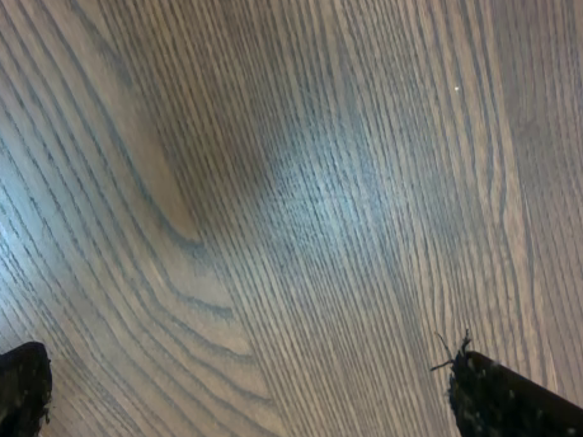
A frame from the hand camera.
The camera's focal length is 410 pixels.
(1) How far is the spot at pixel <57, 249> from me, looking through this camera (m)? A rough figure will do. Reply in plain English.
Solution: 0.18 m or so.
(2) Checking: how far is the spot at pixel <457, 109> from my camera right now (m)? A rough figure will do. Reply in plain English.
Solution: I'd say 0.21 m.
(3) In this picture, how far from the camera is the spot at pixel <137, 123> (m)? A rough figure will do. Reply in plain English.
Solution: 0.18 m or so.
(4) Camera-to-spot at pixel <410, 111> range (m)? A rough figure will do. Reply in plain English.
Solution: The camera is 0.20 m from the spot at pixel <410, 111>.
